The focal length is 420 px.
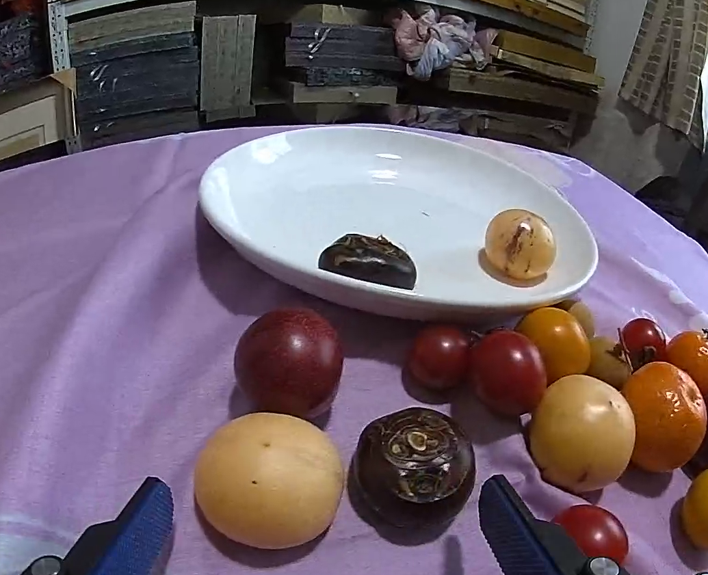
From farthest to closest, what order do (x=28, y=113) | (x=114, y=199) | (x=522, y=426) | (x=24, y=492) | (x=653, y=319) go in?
(x=28, y=113)
(x=114, y=199)
(x=653, y=319)
(x=522, y=426)
(x=24, y=492)

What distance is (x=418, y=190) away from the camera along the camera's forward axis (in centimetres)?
33.3

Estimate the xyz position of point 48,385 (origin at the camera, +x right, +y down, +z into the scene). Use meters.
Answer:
(-0.112, 0.031, 0.122)

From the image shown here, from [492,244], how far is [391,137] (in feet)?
0.571

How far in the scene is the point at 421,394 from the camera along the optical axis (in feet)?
0.554

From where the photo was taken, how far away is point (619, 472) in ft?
0.400

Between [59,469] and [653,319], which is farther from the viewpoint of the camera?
[653,319]

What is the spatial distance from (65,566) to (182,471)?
0.245ft

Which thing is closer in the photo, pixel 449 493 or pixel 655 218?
pixel 449 493

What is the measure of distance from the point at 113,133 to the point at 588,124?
180.1 centimetres

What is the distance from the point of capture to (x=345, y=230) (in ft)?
0.868

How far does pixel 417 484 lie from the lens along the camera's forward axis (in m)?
0.110

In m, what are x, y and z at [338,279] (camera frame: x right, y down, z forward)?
(-0.006, -0.003, 0.166)

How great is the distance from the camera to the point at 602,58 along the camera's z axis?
4.376 feet

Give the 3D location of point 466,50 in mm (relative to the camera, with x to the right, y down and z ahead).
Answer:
(380, -815, 1226)

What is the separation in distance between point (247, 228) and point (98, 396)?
5.35 inches

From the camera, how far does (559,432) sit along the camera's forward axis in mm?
130

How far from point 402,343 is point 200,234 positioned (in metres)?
0.128

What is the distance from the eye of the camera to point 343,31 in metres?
1.178

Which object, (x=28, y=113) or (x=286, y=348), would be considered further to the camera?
(x=28, y=113)

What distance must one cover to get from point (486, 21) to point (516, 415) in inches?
62.25

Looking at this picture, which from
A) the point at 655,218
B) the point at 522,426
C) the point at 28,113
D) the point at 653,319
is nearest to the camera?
the point at 522,426

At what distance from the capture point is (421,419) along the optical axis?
0.421 feet
